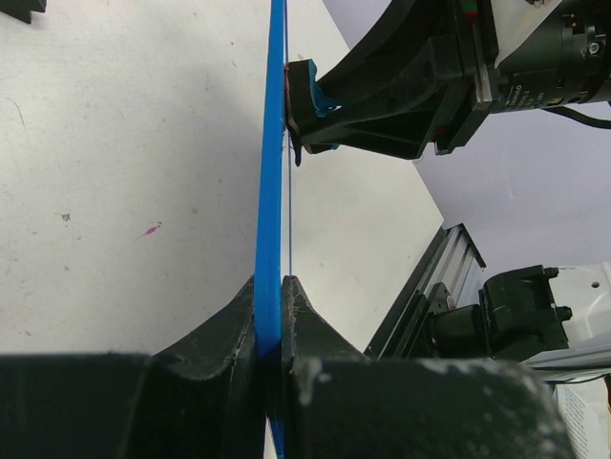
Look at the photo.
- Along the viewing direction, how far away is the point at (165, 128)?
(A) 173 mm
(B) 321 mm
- (B) 321 mm
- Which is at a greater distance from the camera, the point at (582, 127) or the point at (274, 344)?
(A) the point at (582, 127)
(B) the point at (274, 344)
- (A) the point at (582, 127)
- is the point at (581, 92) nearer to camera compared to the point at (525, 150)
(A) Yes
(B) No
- (A) Yes
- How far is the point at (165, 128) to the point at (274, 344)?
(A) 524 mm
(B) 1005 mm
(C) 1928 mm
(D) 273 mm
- (D) 273 mm
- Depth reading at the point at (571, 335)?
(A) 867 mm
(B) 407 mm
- (B) 407 mm
